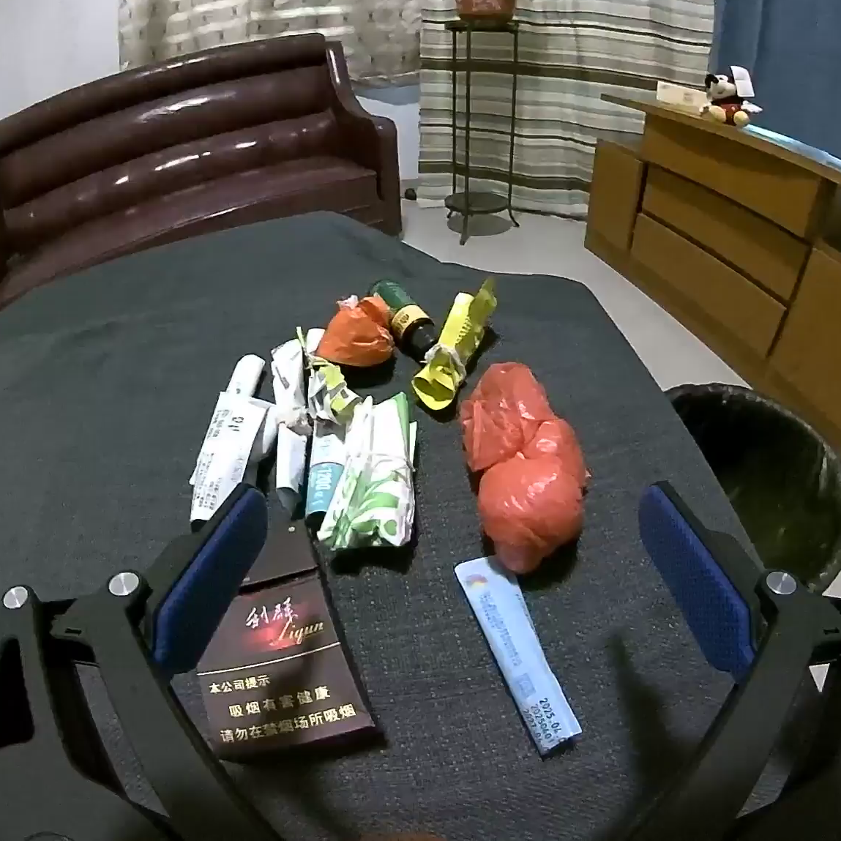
toward the red plastic bag at (528, 498), the camera-relative depth direction for the dark bottle at (414, 330): closer
Toward the dark bottle at (414, 330), the pale blue packet at (491, 588) needs a camera-frame move of 3.9 centimetres left, 10.7 centimetres up and 11.6 centimetres forward.
The vertical direction in the picture that takes the red plastic bag at (528, 498) to the dark bottle at (414, 330) is up.
